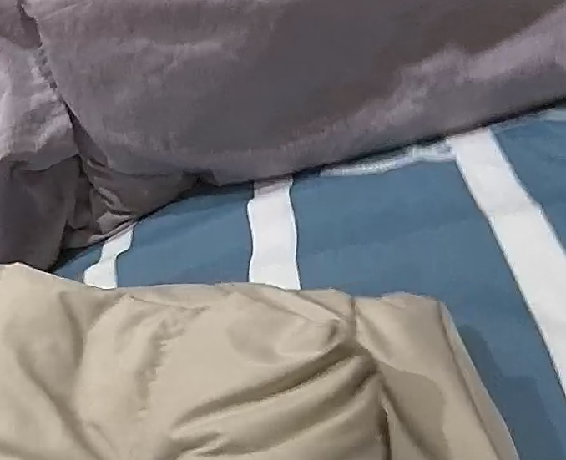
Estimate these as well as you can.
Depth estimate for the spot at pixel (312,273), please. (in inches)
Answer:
About 10.7 inches
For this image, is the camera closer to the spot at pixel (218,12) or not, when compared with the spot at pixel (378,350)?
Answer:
No
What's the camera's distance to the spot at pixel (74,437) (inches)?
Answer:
About 4.9 inches
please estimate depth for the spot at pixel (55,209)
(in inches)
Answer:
About 15.5 inches
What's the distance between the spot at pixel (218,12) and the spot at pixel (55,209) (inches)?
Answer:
About 8.3 inches
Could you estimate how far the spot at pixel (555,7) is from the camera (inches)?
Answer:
About 11.0 inches
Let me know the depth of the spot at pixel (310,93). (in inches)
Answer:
About 12.3 inches
